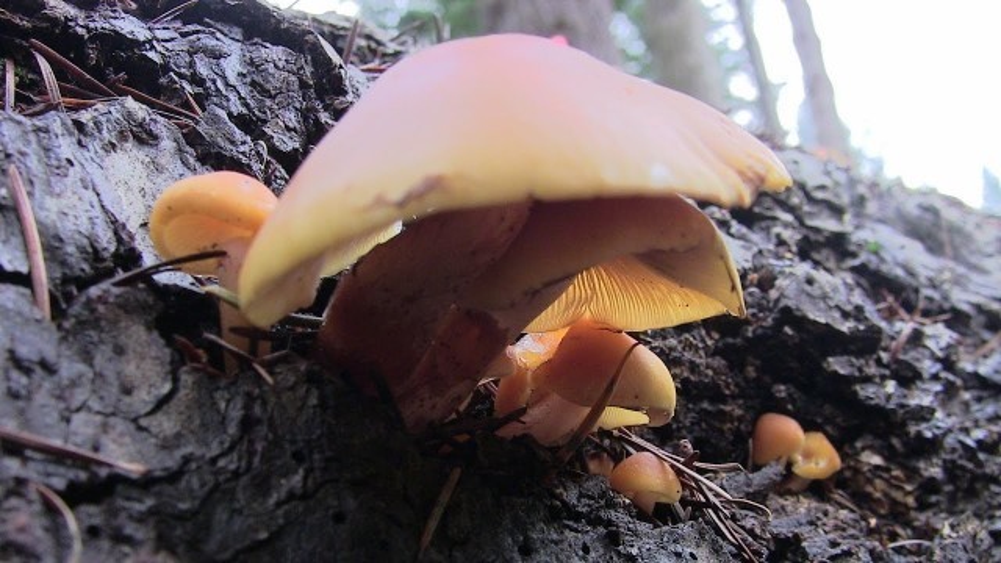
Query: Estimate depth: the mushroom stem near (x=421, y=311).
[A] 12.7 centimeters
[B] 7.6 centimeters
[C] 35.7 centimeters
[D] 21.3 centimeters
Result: A
